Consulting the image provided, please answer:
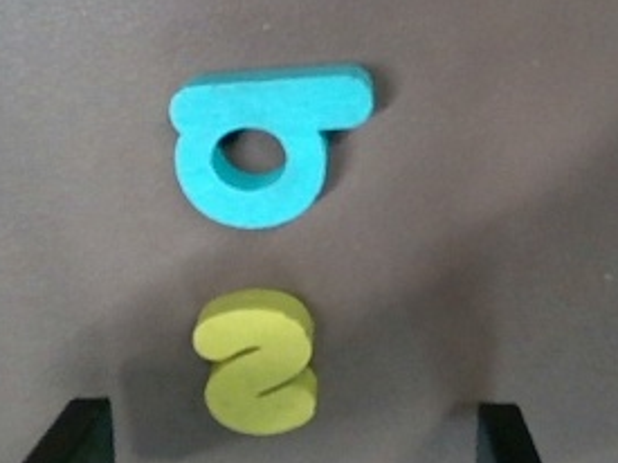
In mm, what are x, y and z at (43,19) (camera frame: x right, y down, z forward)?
(-43, -34, 139)

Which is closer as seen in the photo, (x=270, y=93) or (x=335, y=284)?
(x=270, y=93)

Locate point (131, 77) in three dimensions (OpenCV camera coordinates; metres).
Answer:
(-0.029, -0.025, 0.142)

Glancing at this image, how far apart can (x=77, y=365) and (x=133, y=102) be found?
5.1 cm

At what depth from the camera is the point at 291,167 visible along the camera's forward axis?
0.451ft

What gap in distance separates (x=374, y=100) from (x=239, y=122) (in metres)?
0.022

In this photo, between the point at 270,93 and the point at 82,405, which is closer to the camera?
the point at 270,93

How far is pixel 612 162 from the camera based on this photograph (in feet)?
0.463

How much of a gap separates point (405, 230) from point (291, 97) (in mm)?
32

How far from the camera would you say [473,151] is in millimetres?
142

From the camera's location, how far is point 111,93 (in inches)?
5.64

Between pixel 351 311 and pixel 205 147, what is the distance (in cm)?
4.0

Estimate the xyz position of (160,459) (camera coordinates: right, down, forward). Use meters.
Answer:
(-0.027, 0.042, 0.170)

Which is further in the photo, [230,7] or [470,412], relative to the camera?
[470,412]

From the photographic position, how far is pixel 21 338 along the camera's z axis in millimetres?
162

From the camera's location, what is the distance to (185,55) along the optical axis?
0.459 feet

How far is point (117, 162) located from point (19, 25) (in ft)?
0.090

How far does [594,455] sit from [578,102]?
0.068 metres

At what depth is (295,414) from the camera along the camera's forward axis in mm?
157

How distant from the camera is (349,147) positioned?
0.471 ft

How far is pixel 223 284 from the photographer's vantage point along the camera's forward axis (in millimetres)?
155
